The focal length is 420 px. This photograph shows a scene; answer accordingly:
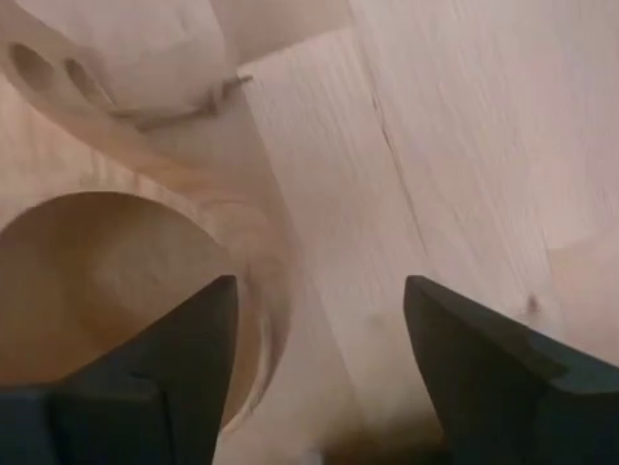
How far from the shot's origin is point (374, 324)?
0.185 meters

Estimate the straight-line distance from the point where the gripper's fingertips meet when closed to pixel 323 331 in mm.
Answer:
80

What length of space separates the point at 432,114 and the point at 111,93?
0.127 metres

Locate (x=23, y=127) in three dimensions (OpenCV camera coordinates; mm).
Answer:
(-70, -26, 97)

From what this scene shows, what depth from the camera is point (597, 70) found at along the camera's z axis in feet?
0.548

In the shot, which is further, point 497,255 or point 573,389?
point 497,255

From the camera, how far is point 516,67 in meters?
0.165

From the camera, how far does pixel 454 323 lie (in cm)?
8.3

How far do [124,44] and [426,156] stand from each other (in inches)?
4.97

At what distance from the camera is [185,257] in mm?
170

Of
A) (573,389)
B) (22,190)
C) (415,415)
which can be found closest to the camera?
(573,389)

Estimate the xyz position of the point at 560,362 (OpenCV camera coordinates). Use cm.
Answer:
(3.8, 2.0, 6.7)

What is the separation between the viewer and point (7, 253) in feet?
0.363

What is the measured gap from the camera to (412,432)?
0.649 feet

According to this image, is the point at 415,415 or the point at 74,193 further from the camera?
the point at 415,415

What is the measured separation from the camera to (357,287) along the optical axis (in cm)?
18.1

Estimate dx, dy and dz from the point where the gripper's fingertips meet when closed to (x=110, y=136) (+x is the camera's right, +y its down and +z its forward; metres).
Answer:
(-0.058, -0.045, 0.001)

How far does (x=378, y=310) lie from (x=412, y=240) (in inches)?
1.32

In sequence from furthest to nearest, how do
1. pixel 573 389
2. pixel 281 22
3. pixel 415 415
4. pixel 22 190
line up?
pixel 415 415, pixel 281 22, pixel 22 190, pixel 573 389

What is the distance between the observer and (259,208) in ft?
0.564

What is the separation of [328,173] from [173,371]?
0.386 ft

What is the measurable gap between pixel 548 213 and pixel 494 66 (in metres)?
0.064

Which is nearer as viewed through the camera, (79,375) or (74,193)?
(79,375)

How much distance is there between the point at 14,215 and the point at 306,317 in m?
0.118

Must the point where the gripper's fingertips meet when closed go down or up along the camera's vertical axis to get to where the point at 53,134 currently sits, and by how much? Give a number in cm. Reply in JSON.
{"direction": "up", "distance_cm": 4.2}

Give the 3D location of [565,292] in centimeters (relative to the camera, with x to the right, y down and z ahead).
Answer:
(11.0, 2.6, 18.6)

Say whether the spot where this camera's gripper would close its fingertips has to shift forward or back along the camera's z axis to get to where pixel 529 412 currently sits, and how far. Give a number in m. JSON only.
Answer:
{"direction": "back", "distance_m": 0.046}
